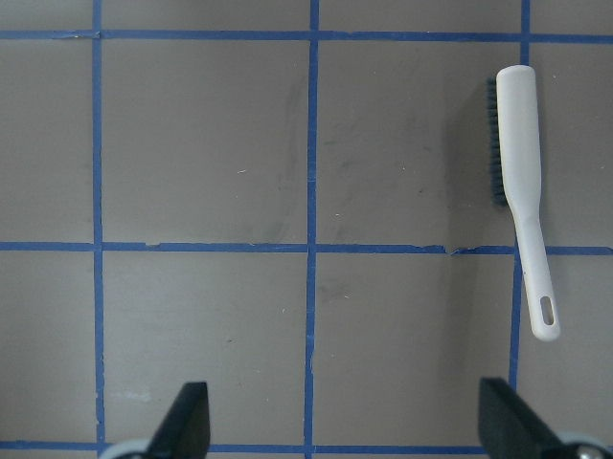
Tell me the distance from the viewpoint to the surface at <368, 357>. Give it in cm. 51.6 cm
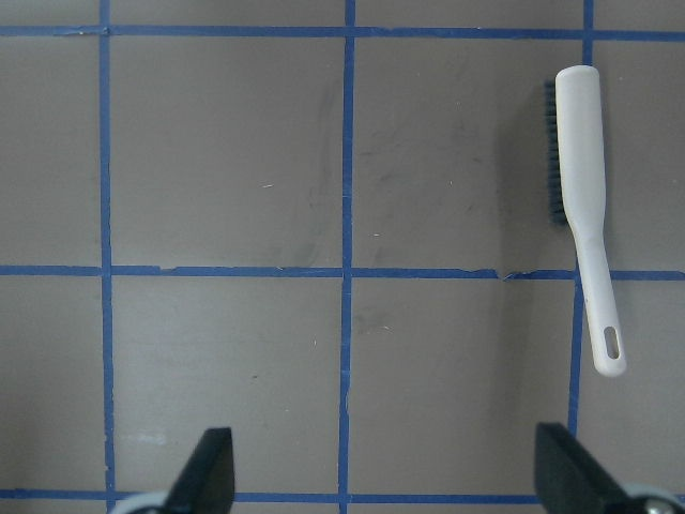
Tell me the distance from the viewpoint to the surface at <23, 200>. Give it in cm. 49.9 cm
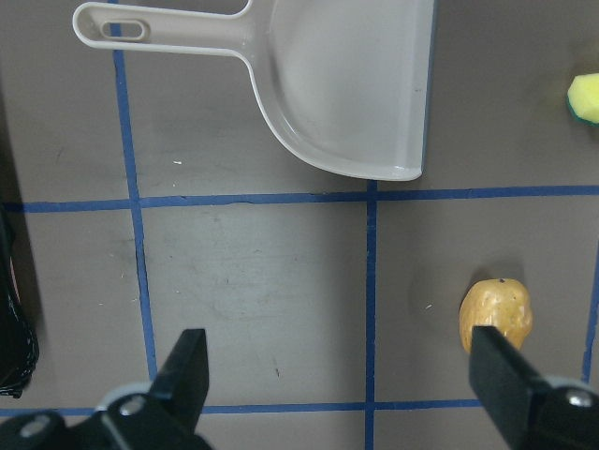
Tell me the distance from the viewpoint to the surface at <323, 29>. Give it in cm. 40.2 cm
